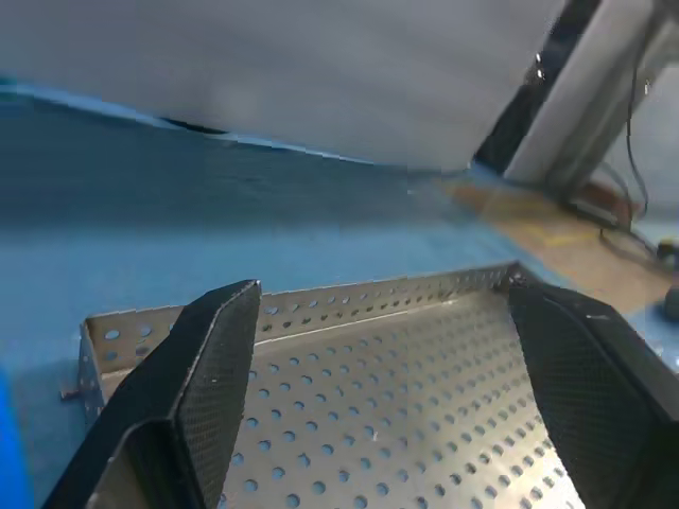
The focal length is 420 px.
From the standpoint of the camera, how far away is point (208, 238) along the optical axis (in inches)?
12.89

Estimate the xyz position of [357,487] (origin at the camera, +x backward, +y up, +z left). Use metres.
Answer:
(-0.199, -0.111, -0.008)

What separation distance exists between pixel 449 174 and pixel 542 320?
2.450 ft

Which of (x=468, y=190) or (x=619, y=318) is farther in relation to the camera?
(x=468, y=190)

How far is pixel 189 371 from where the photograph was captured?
6.4 centimetres

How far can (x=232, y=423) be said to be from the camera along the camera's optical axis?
0.263 ft

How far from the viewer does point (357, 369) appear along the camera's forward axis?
26.9 centimetres

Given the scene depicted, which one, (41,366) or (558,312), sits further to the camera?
(41,366)

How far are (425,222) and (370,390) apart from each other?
0.314 m

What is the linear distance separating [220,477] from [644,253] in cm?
92.7

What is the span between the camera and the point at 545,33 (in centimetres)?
71.4

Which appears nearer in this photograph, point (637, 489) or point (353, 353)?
point (637, 489)

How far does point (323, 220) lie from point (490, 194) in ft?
1.497

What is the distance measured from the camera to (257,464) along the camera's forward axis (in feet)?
0.626

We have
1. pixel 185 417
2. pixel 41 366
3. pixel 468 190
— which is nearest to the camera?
pixel 185 417

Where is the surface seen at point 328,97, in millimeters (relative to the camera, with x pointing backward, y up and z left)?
(-586, 227, 18)

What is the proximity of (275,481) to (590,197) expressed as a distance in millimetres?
991

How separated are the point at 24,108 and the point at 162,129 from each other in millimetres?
133

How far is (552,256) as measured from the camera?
0.602 metres

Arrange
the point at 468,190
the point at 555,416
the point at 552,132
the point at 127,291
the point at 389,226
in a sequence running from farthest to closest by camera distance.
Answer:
1. the point at 552,132
2. the point at 468,190
3. the point at 389,226
4. the point at 127,291
5. the point at 555,416

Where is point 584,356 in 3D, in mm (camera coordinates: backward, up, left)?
(-72, -17, -42)

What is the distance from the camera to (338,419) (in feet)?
0.757

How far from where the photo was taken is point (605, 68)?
0.833m
